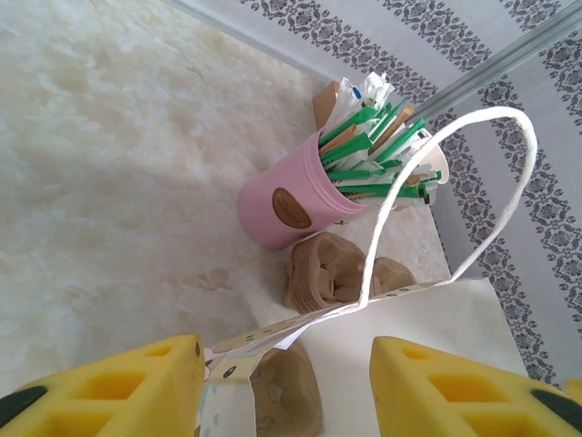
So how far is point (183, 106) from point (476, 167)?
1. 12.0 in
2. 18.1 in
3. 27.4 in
3. 27.4 in
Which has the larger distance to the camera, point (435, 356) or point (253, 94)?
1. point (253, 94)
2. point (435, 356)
1. point (253, 94)
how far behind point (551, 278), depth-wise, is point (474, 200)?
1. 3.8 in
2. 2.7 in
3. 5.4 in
3. 5.4 in
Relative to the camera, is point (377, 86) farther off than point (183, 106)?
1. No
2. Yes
1. No
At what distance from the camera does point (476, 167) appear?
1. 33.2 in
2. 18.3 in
1. 33.2 in
